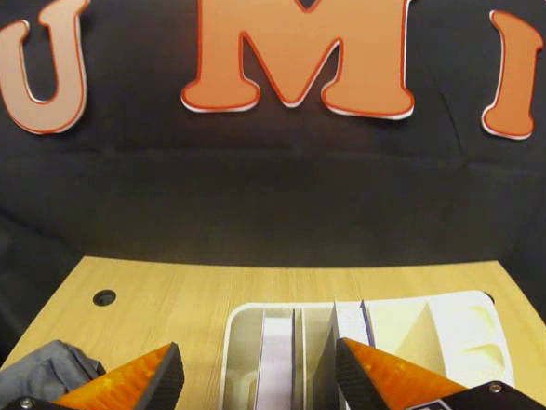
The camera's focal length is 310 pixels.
Query: how far away is the point at 388,20 from the camera in this shot
Reply in plain English.
Result: Around 32.5 cm.
Query: Let me know the depth of the point at 169,403. Reply in plain English.
Result: The camera is 10.0 cm from the point at 169,403.
Query: does the point at 3,129 sit further than 80 cm away from the lens
True or false?
Result: false
Query: How far does the point at 312,274 lie from the point of view of this shot? Reply in plain English.
Result: Approximately 62.1 cm.
Query: Do you think the point at 381,63 or the point at 175,240 is closer to the camera? Reply in plain English.
Result: Closer: the point at 381,63
Query: What is the distance between the camera and the point at 263,265? Reply in plain English.
Result: Estimated at 64.5 cm.
Query: Quick check: how far is the point at 312,274 from the point at 169,403? Reply in plain English.
Result: ~54.2 cm
